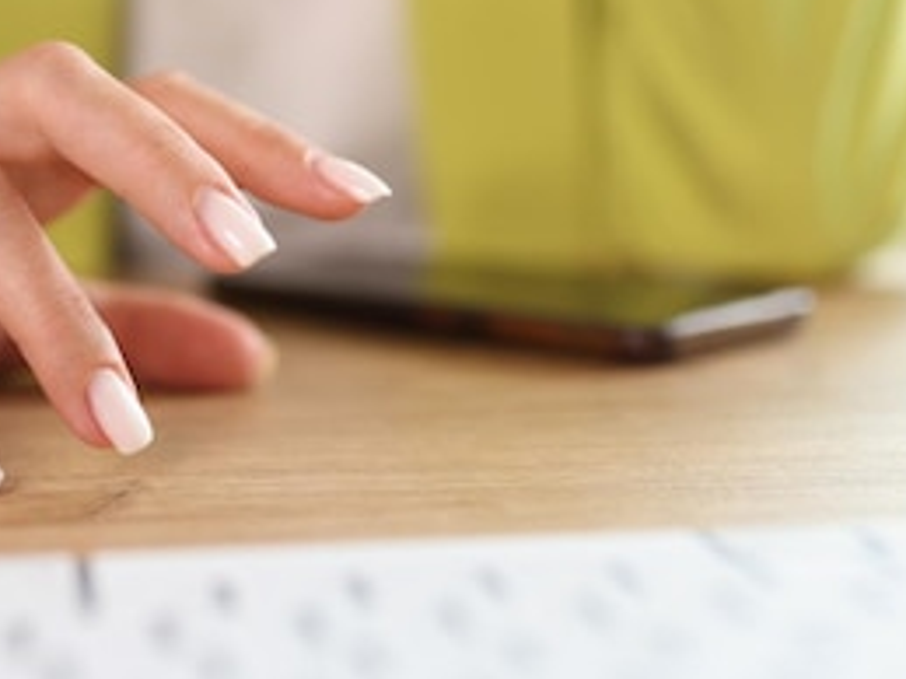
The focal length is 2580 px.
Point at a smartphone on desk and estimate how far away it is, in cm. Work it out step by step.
Position in the image: (533, 302)
Endpoints: (218, 288), (806, 316)
Apparent size = sqrt((806 - 218)^2 + (316 - 288)^2) = 589 px
Real size ≈ 13.2 cm
Depth = focal length * real size / apparent size = 2580 * 13.2 / 589 = 57.8 cm
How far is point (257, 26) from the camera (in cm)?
81.2
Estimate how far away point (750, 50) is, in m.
0.731
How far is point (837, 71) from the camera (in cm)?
72.5
